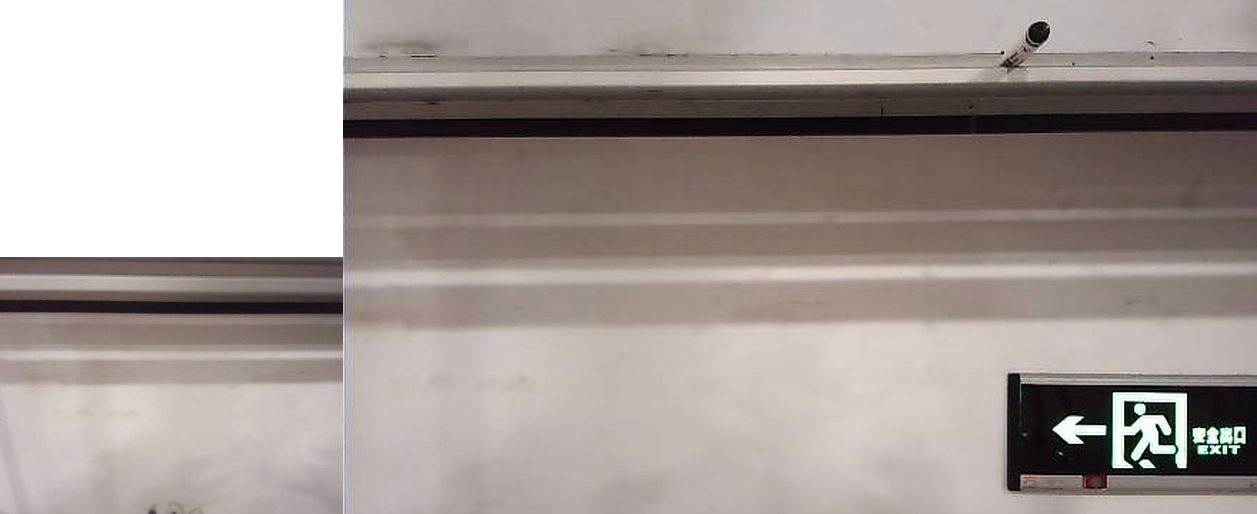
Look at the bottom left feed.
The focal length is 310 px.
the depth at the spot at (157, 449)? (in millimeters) It's about 486mm away.
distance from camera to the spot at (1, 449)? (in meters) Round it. It's about 0.48m away.
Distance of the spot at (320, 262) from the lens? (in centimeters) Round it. Maybe 32cm.
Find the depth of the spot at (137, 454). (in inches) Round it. 19in.
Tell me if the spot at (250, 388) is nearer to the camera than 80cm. Yes
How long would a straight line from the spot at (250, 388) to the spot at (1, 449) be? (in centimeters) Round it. Somewhere around 39cm.
